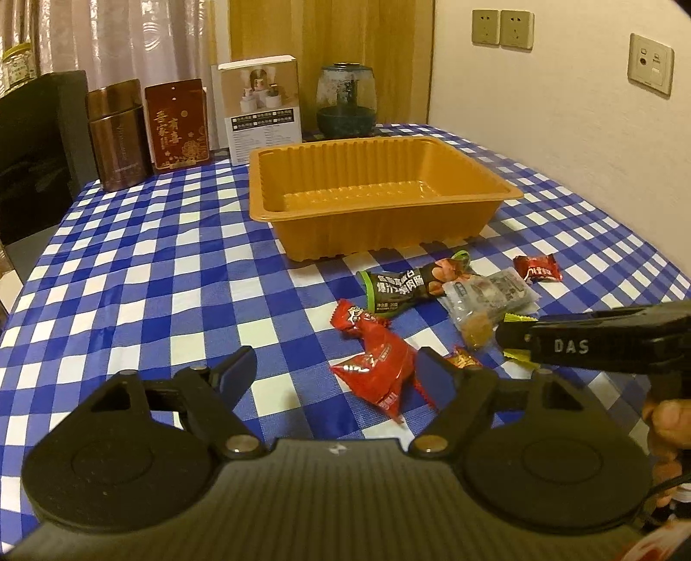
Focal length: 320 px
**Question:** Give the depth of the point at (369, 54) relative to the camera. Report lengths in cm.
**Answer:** About 63.0 centimetres

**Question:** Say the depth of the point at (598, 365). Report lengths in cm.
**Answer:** About 11.4 centimetres

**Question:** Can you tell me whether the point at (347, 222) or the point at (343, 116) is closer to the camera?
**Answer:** The point at (347, 222)

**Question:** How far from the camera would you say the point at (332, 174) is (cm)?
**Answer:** About 43.0 centimetres

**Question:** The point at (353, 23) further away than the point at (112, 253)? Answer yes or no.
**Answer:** Yes

